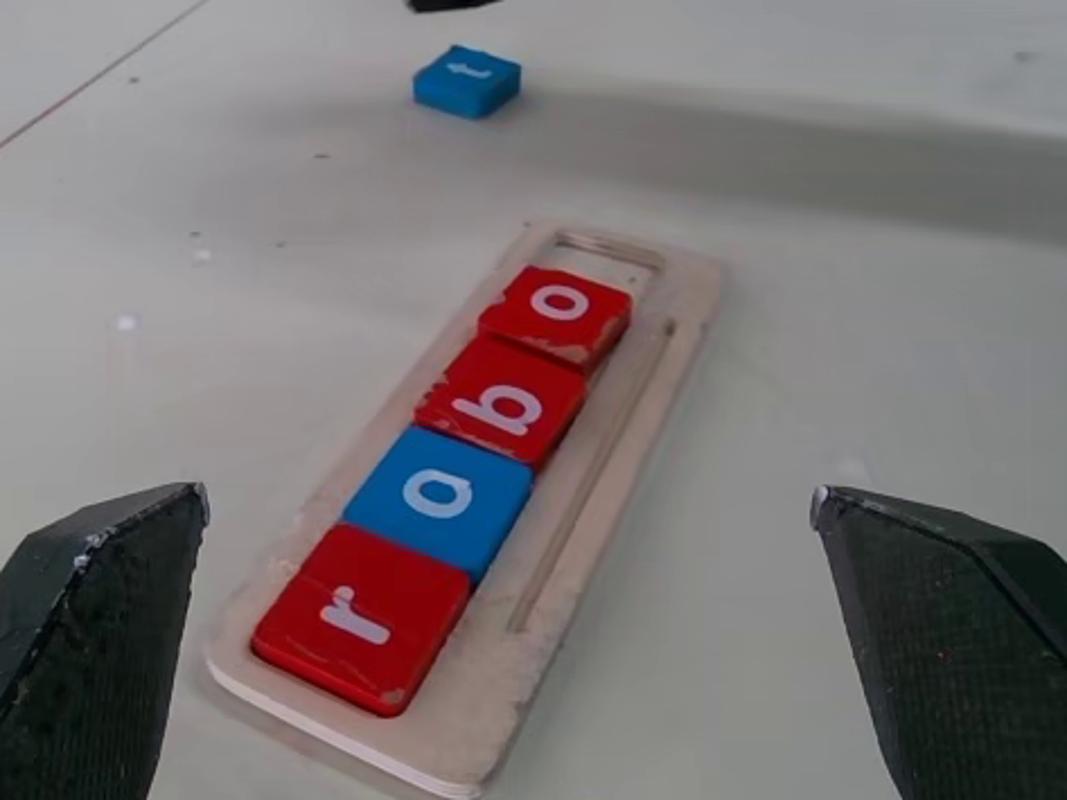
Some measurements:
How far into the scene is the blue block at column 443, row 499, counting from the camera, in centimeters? Estimated at 18.5 cm.
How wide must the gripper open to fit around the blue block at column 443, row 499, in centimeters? My estimate is 3.1 cm.
